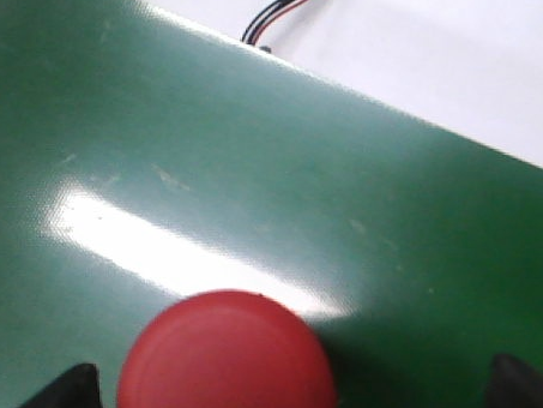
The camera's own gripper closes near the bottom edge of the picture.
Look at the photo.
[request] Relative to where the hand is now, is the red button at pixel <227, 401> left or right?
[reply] Easy: left.
